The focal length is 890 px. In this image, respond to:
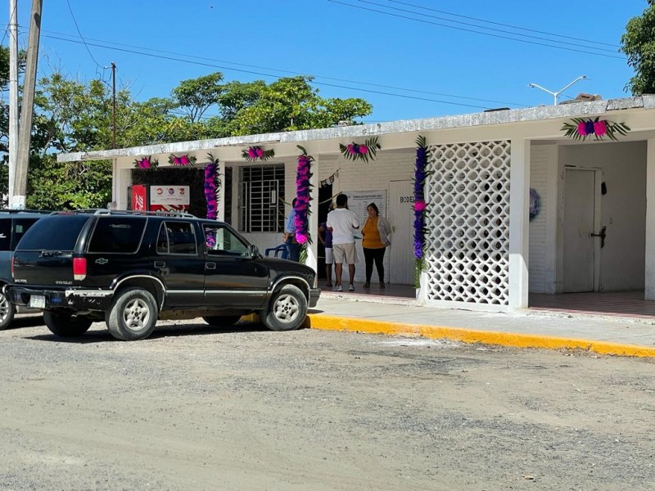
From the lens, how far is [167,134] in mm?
38219

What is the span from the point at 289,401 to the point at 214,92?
55009 millimetres

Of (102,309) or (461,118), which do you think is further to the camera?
(461,118)

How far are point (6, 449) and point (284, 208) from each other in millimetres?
17089

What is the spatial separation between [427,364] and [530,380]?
1.36 meters

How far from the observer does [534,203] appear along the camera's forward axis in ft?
57.6

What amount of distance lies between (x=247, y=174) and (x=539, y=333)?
13.1 m

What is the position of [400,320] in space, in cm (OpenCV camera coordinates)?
(110, 112, 1342)

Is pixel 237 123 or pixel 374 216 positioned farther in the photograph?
pixel 237 123

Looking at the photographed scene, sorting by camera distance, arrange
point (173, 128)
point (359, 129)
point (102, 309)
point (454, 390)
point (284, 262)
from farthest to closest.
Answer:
point (173, 128) > point (359, 129) > point (284, 262) > point (102, 309) > point (454, 390)

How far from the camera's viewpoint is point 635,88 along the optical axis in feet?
88.5

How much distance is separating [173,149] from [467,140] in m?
7.43

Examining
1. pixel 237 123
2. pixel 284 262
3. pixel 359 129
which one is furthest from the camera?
pixel 237 123

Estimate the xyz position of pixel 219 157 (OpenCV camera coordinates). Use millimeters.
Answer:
(-2389, -1938, 19703)

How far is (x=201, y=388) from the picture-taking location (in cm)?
813

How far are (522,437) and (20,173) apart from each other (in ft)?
50.3

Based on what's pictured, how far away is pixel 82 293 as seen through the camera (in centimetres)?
1091

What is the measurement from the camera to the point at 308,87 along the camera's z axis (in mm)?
48812

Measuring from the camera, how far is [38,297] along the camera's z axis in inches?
438

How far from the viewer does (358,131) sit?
1564 cm

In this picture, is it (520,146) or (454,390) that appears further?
(520,146)

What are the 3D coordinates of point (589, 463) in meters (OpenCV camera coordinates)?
(1.68, 1.40, 5.75)

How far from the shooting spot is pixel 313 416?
6.99 m
